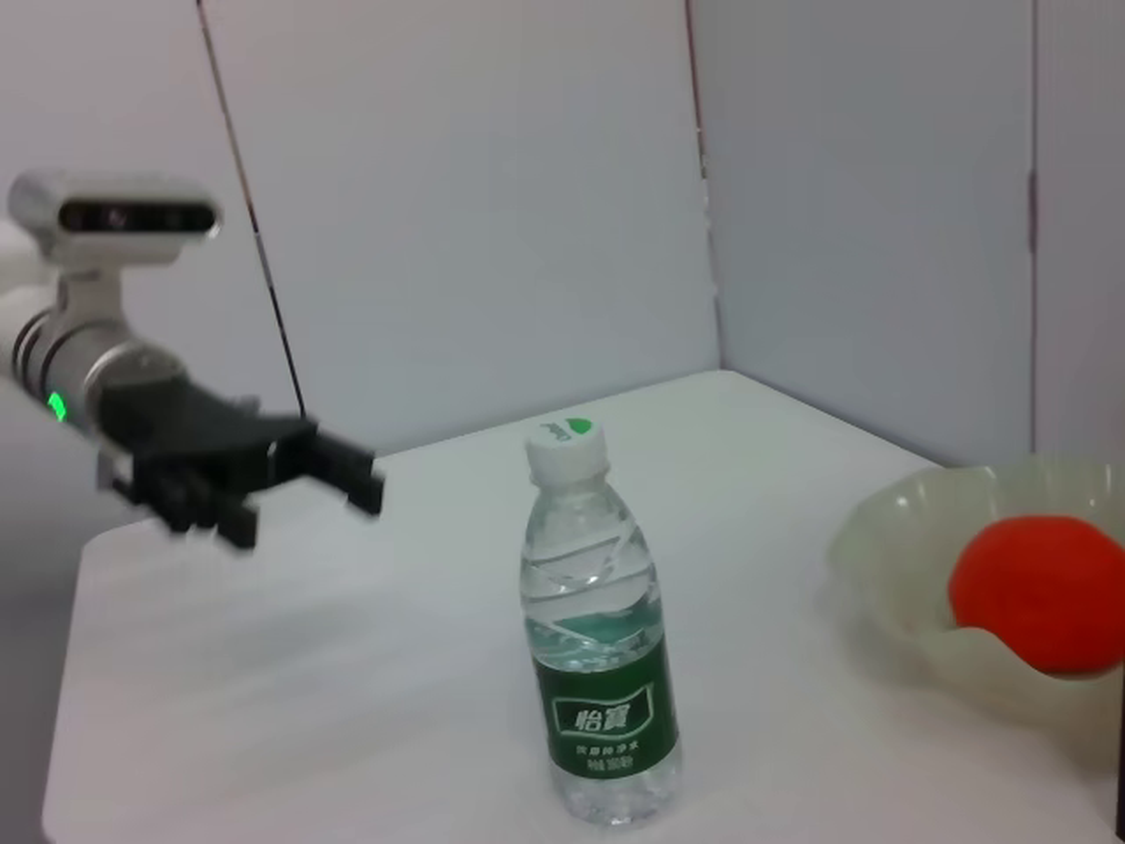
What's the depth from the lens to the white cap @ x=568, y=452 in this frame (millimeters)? Roughly 419 mm from the viewpoint.
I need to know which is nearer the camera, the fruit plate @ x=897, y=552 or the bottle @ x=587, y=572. The nearer one is the bottle.
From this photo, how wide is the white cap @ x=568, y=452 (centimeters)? Somewhere near 3 cm.
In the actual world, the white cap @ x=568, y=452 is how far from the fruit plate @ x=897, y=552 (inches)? They're about 10 in apart.
